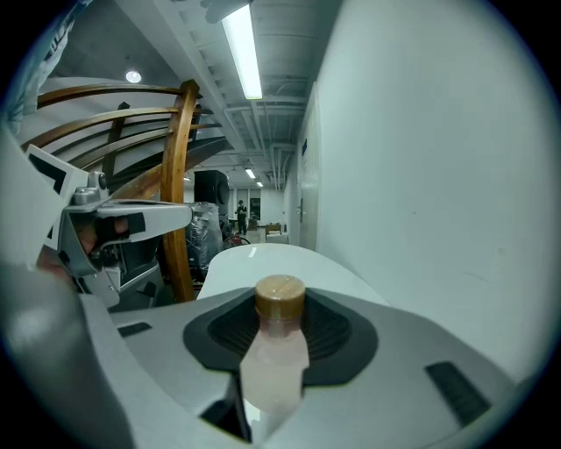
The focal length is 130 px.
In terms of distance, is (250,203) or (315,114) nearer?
(315,114)

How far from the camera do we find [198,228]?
123.8 centimetres

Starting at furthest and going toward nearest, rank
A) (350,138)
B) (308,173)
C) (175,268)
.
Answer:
(308,173) → (175,268) → (350,138)

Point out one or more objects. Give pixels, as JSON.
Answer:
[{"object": "bottle", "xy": [274, 359]}]

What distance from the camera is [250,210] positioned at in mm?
3727

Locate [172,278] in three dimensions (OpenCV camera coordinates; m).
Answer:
(-0.884, 0.442, 0.839)

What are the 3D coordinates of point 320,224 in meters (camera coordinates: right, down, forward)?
(0.274, 0.004, 0.924)

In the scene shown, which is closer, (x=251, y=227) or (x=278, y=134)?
(x=278, y=134)

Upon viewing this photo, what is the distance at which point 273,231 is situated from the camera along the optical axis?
3.785 m

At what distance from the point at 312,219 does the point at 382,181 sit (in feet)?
2.768

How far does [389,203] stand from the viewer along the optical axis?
31.1 centimetres

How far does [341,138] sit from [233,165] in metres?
2.897

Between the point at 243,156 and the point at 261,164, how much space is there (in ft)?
1.522

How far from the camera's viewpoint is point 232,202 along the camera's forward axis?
11.633ft

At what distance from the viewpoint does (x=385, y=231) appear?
33.0 cm

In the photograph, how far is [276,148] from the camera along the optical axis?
2.269m

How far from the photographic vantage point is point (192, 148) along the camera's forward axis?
3.779 feet

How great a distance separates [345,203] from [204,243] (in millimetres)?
1373
